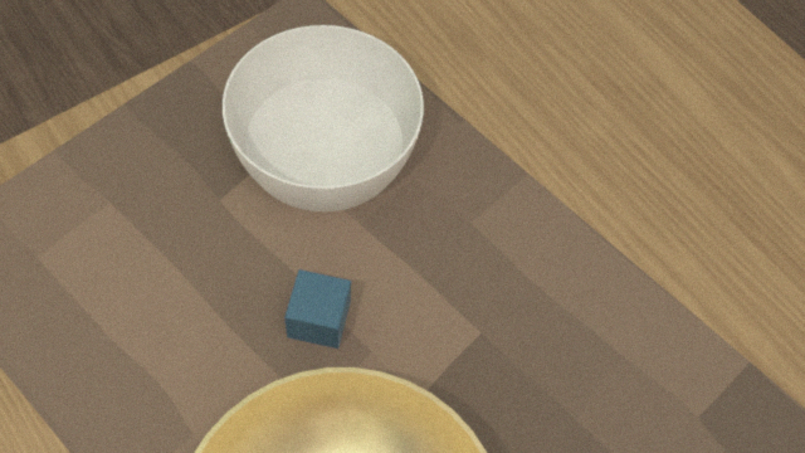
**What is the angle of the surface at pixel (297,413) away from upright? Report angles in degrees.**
about 38 deg

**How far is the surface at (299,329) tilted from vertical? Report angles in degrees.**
about 0 deg

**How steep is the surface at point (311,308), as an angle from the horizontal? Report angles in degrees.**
about 0 deg

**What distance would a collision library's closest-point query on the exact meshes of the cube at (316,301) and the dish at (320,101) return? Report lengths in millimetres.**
about 51 millimeters

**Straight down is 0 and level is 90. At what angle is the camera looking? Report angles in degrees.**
about 29 deg

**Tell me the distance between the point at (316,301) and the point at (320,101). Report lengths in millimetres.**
about 176 millimeters

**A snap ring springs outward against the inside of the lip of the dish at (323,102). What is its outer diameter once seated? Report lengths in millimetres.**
about 130 millimeters

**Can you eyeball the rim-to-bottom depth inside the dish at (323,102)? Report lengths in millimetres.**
about 46 millimeters

